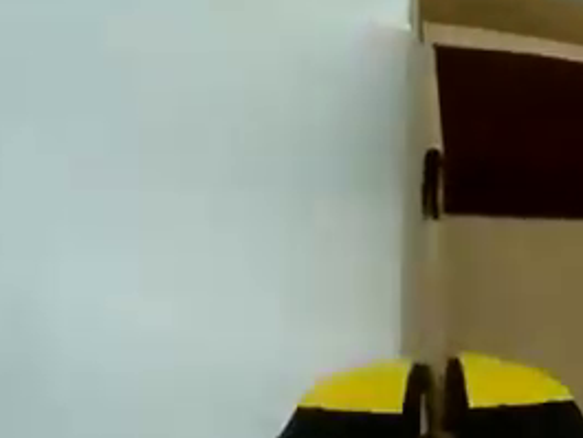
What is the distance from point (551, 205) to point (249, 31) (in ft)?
0.828

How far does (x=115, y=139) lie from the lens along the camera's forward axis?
287 mm

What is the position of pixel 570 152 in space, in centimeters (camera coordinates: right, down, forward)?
(13.6, -3.1, 19.7)

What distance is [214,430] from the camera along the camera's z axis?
0.188 meters

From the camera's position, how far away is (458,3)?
0.967 feet

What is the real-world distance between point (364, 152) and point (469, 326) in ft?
0.391

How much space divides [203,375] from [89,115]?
0.651 ft

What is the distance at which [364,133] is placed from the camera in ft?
0.893

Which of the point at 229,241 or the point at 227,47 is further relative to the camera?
the point at 227,47

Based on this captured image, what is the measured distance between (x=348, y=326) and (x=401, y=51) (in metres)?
0.208

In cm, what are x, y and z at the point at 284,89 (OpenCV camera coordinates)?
(-0.6, -8.4, 29.9)

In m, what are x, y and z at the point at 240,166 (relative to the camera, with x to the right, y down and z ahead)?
(-0.030, -0.029, 0.266)

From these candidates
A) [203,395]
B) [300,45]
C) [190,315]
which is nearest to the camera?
[203,395]

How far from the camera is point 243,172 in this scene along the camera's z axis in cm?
26.3

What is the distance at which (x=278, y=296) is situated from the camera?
22.0cm

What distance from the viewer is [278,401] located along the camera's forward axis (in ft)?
0.633

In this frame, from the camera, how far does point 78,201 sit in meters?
0.263

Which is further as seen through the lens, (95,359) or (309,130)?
(309,130)

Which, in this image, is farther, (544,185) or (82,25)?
(82,25)

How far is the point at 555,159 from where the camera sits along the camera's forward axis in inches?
7.97

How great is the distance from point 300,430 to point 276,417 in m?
0.113

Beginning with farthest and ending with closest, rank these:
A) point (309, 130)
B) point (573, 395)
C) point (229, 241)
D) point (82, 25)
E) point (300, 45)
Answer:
1. point (82, 25)
2. point (300, 45)
3. point (309, 130)
4. point (229, 241)
5. point (573, 395)

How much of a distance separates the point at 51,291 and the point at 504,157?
9.88 inches
